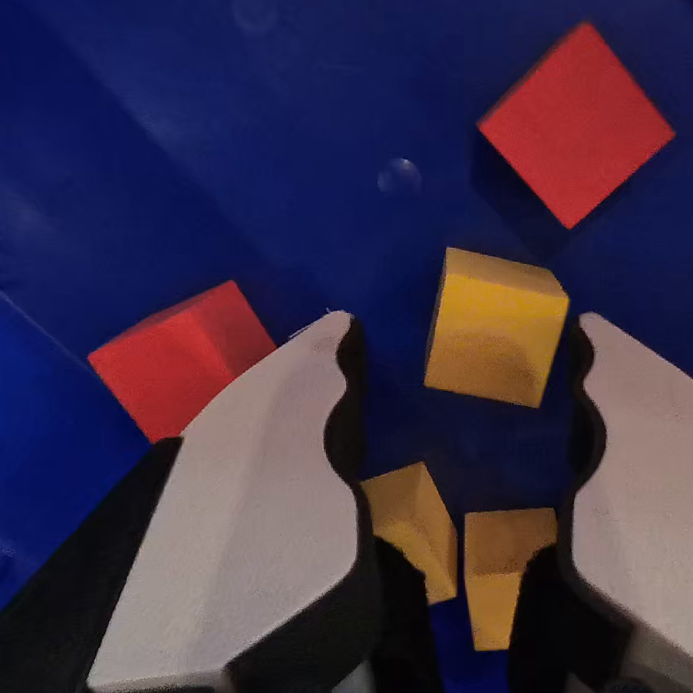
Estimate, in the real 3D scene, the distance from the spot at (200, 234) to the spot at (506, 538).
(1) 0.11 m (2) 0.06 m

(1)

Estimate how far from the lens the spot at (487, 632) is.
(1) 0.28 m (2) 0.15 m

(2)

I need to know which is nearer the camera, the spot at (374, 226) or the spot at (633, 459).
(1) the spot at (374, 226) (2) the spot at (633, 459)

(2)

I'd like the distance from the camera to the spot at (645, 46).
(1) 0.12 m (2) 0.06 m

(1)

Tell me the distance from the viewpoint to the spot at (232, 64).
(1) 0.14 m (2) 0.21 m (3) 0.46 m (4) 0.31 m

(1)

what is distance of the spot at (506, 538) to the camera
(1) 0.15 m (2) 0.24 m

(1)

